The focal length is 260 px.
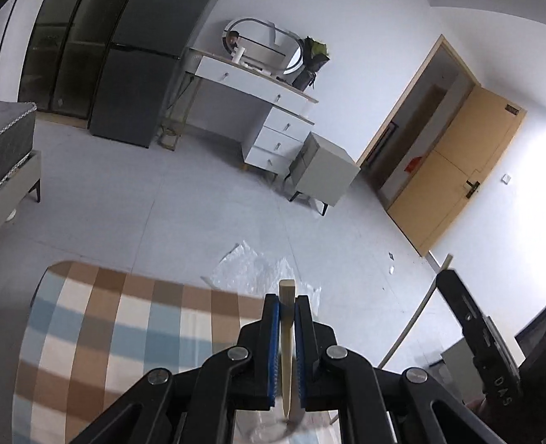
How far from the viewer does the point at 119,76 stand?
1170 millimetres

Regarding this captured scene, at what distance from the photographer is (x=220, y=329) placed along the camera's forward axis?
1.524 ft

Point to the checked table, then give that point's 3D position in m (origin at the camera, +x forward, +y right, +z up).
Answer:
(111, 331), at (0.347, -0.280, -0.181)

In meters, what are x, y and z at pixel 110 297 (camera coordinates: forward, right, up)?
(0.394, -0.304, -0.134)

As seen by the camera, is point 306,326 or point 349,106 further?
point 349,106

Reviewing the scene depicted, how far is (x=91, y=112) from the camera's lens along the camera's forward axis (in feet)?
4.125

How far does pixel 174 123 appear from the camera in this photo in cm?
181.4

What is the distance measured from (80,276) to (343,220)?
196.2cm

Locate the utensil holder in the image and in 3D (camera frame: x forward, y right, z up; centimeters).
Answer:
(269,432), at (24.8, -0.8, -26.6)

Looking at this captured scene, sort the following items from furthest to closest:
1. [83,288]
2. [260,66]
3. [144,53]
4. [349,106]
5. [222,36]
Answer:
[349,106] → [260,66] → [222,36] → [144,53] → [83,288]

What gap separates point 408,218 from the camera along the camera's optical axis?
267.3 centimetres

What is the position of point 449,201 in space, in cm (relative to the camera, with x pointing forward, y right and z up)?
(222.3, 182.9, 24.9)

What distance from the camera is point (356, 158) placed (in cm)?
244.3

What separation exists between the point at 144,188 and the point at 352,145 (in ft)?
6.205

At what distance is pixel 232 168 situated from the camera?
6.163ft

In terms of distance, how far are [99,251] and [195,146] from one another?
4.190 ft

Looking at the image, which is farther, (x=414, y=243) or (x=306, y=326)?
(x=414, y=243)

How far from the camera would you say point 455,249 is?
218.6cm

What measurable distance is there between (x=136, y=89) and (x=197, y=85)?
0.537m
